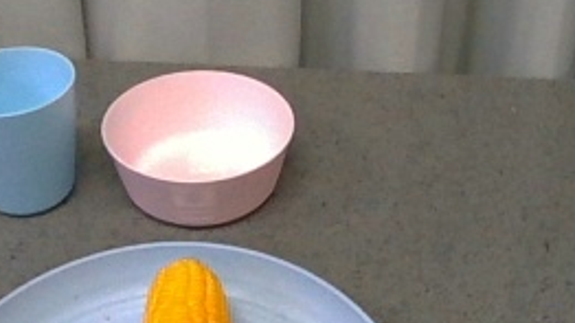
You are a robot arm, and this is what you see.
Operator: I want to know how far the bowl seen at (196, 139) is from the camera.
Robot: about 0.606 m
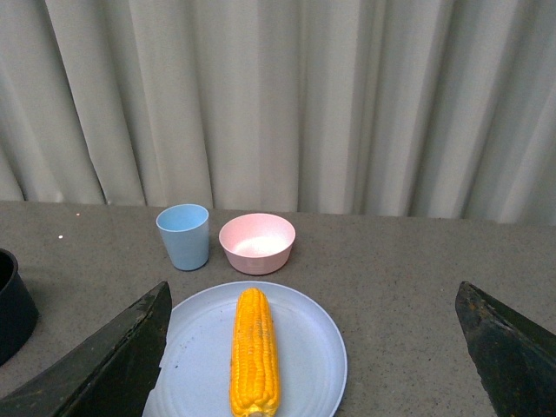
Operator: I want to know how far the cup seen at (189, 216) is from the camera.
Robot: about 0.565 m
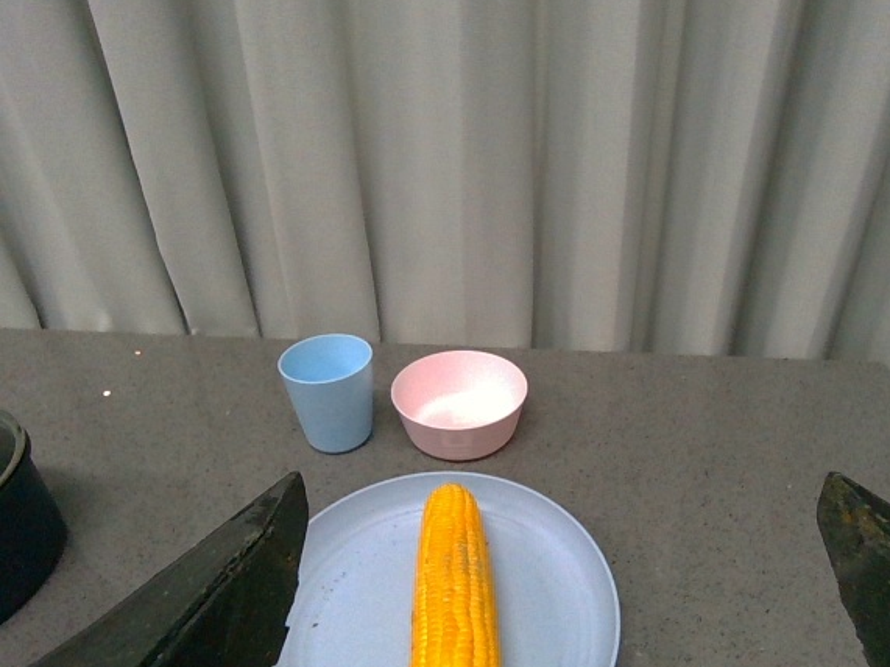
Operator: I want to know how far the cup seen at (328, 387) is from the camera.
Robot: about 0.500 m
